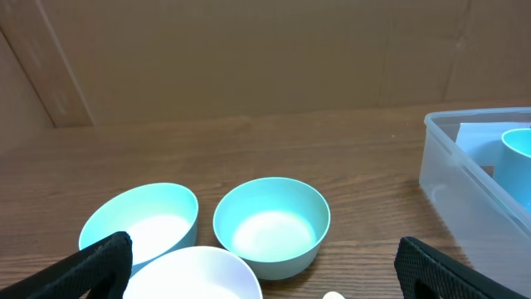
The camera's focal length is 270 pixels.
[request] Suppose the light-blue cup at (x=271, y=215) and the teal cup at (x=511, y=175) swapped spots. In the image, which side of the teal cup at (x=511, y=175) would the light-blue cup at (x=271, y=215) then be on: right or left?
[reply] right
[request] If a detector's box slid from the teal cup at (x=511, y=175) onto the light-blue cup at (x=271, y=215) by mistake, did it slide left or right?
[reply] left
